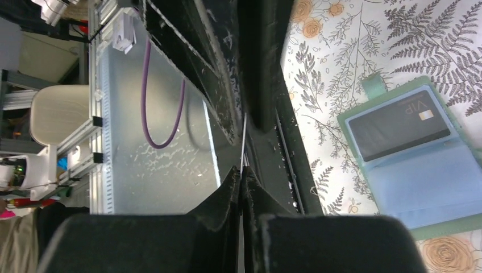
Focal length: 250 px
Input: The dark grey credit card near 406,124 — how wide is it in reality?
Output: Just about 5.3 centimetres.
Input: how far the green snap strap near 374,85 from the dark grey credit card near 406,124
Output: My estimate is 5.8 centimetres.
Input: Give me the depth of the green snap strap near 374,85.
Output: It's roughly 29.0 centimetres from the lens.
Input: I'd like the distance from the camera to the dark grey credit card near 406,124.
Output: Approximately 26.6 centimetres.
